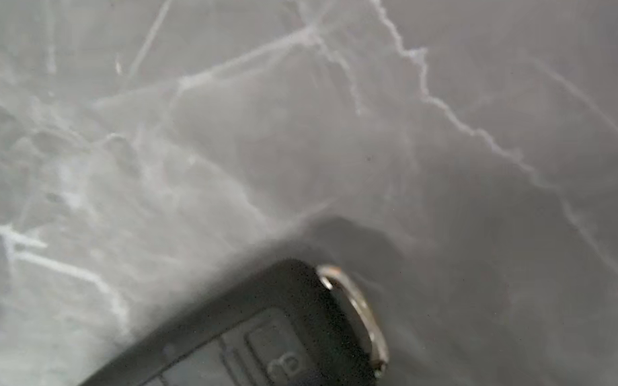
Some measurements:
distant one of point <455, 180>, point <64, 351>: point <64, 351>
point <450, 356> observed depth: 86 mm
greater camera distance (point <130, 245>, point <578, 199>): point <130, 245>
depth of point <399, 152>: 88 mm
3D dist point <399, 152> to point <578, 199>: 35 mm
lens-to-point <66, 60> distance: 107 mm
